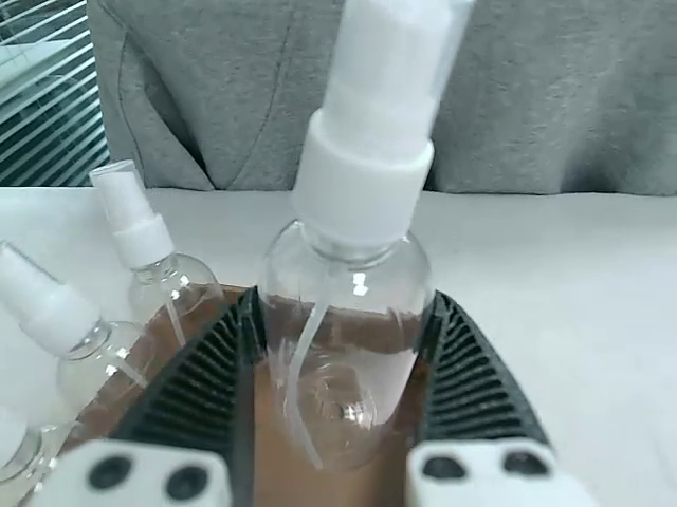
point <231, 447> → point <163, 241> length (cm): 14
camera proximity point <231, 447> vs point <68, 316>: point <231, 447>
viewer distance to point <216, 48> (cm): 33
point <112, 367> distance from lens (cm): 19
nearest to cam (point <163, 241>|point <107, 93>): point <163, 241>
